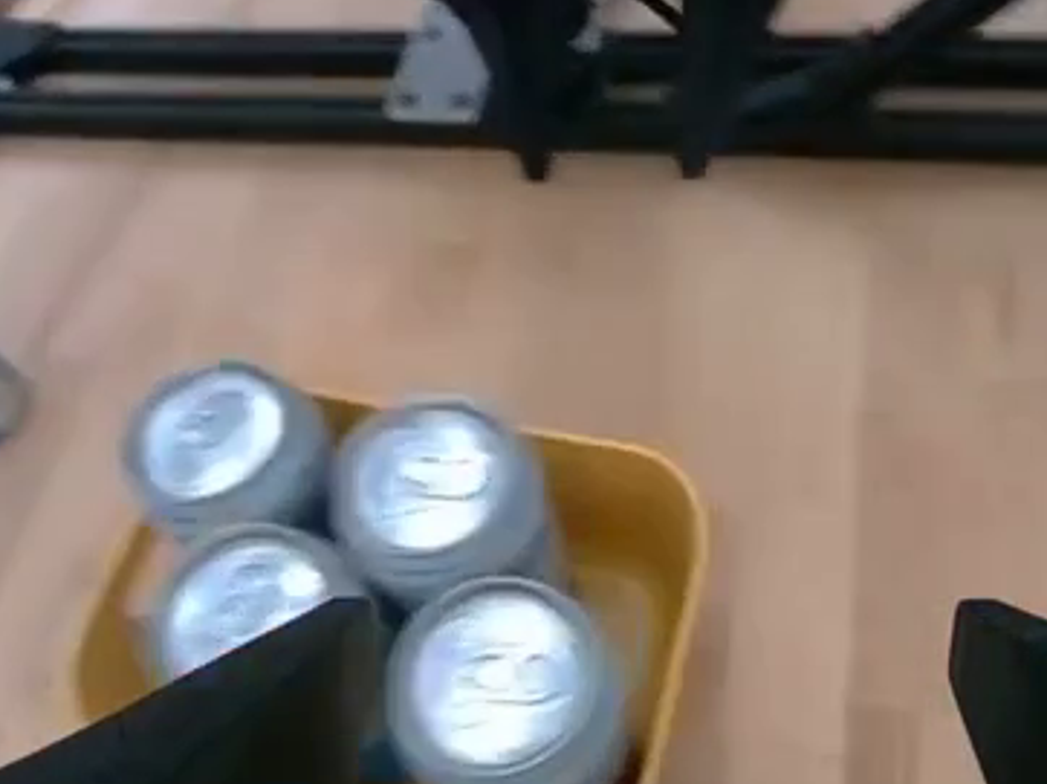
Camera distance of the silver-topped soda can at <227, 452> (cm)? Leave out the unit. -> 29.5
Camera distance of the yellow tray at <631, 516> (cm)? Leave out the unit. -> 35.8
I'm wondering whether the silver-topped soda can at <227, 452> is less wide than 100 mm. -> Yes.
